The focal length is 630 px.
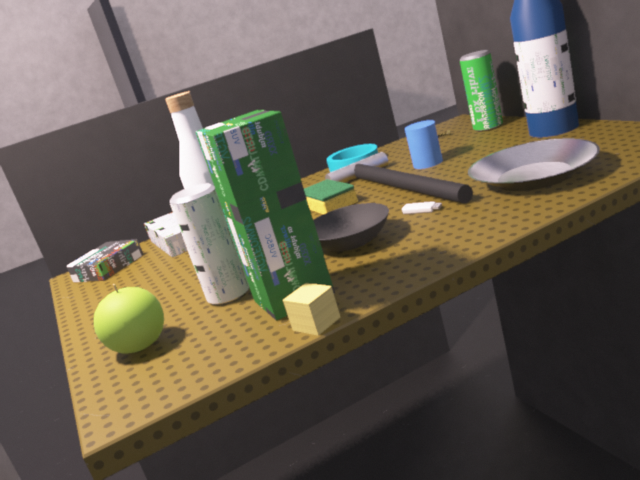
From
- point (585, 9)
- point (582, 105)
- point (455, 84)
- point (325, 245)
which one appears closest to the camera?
point (325, 245)

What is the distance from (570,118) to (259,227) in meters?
0.60

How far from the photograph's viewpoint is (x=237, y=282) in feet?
2.38

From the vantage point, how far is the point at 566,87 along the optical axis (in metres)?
0.96

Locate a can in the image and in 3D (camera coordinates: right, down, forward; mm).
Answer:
(481, 90), at (280, -260, 1096)

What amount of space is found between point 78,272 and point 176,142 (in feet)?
1.61

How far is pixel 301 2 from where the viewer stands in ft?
14.40

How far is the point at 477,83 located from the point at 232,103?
0.56 meters

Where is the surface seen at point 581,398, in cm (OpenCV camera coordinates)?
(54.8, 33.2, 132.2)

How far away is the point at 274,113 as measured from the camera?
60.6 centimetres

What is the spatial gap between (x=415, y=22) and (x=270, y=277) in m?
4.49

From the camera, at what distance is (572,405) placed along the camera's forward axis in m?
1.36

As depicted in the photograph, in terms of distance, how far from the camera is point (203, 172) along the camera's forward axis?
76.4 centimetres

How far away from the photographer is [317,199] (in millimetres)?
933

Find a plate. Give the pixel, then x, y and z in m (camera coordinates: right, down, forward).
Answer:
(534, 164), at (0.296, -0.104, 0.873)

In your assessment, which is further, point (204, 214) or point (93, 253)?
point (93, 253)

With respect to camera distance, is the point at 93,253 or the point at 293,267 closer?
the point at 293,267

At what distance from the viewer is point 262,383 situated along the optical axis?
57.8 cm

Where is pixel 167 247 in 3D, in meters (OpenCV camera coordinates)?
(-0.230, 0.011, 0.951)
